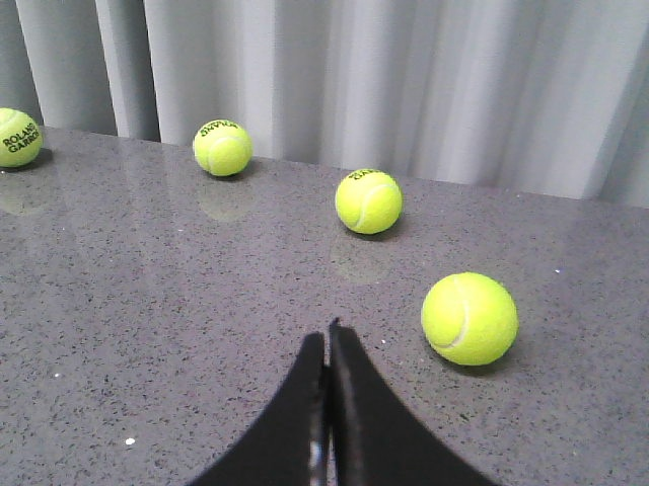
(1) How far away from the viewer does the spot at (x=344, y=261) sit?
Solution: Around 47.5 centimeters
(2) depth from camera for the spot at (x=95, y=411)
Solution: Around 32.3 centimeters
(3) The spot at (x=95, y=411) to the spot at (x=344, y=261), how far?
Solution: Around 24.1 centimeters
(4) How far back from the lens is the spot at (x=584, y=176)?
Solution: Around 60.6 centimeters
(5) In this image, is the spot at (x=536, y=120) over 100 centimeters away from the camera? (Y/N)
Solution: N
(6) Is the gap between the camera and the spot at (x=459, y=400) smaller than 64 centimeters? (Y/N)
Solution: Y
